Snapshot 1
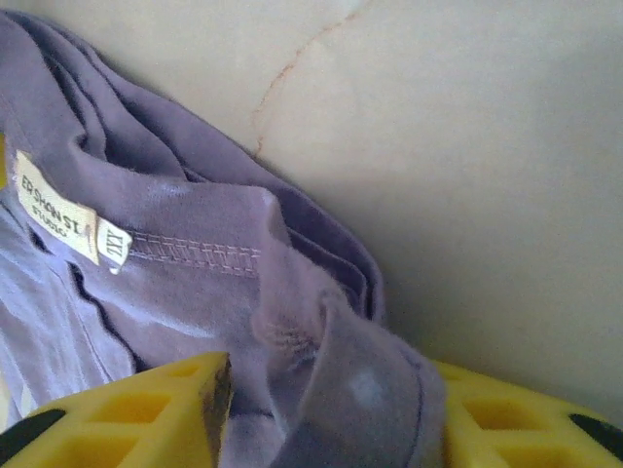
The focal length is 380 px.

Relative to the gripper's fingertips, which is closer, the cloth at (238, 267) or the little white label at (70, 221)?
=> The cloth.
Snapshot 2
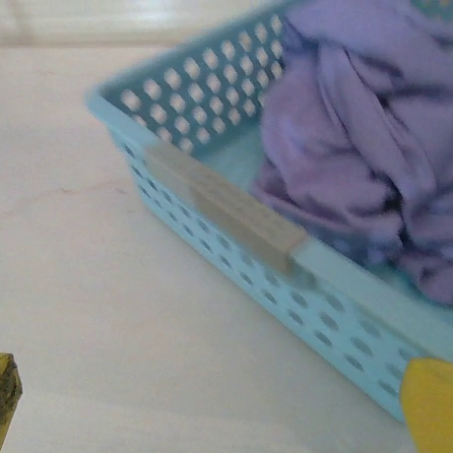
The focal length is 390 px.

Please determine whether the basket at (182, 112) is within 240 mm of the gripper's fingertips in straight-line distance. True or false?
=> True.
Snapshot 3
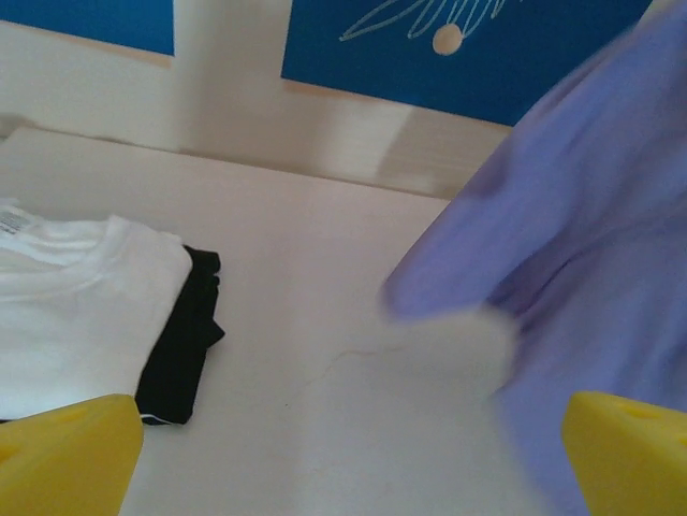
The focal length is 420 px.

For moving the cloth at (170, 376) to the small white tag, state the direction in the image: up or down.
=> Up.
